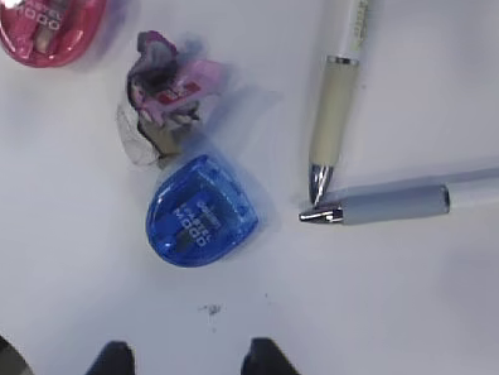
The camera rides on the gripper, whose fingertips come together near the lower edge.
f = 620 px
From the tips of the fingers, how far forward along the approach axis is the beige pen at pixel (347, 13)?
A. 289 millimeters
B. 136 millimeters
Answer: B
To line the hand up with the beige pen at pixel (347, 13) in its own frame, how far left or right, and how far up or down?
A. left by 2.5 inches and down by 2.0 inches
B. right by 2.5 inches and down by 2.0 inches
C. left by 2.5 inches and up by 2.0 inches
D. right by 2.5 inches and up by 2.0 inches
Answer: D
